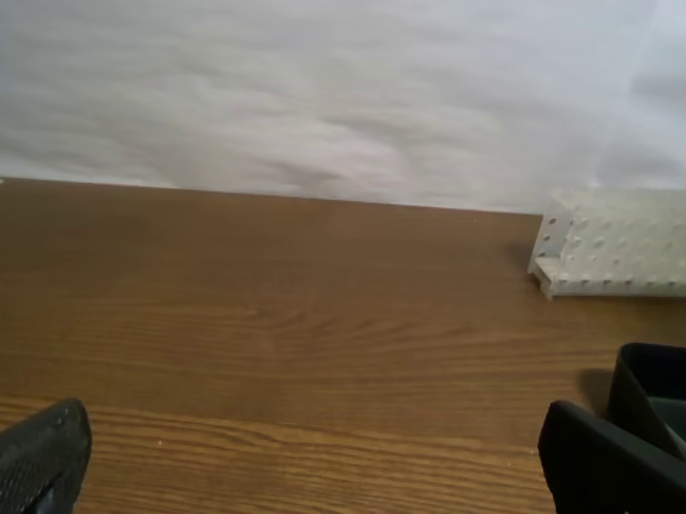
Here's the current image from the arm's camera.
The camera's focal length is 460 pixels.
which is deeper the rack located at (643, 247) or the spot at pixel (478, 427)
the rack located at (643, 247)
which is deeper the spot at pixel (196, 400) or the spot at pixel (450, 253)
the spot at pixel (450, 253)
which is deeper the spot at pixel (123, 351) or the spot at pixel (342, 223)
the spot at pixel (342, 223)
What's the distance to the spot at pixel (368, 99) from the camera position, in centimetres?
about 57.8 centimeters
Guess how far the spot at pixel (486, 36) is from the lens. Use centimetres.
about 53.8 centimeters
Can you measure the spot at pixel (486, 36) to the rack located at (643, 247), in centimetres?
about 28.4 centimeters
